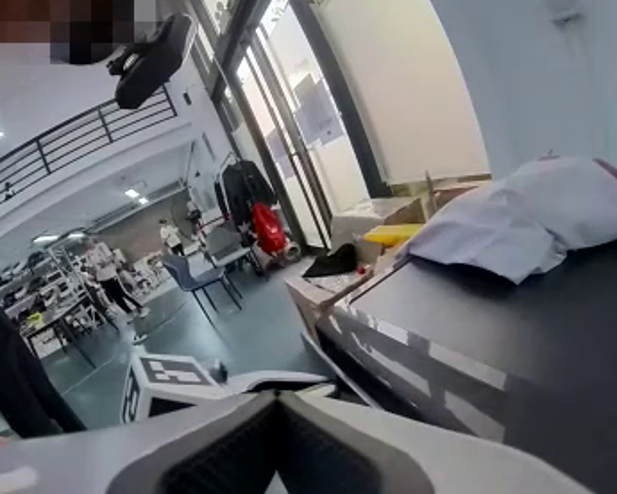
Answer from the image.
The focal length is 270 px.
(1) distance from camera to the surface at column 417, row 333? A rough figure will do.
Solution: 1 foot
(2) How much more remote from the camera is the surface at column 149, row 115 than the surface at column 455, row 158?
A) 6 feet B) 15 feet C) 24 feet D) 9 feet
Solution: D
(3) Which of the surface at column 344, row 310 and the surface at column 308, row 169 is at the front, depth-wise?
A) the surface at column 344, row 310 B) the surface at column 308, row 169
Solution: A
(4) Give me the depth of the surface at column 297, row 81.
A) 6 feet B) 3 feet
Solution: A
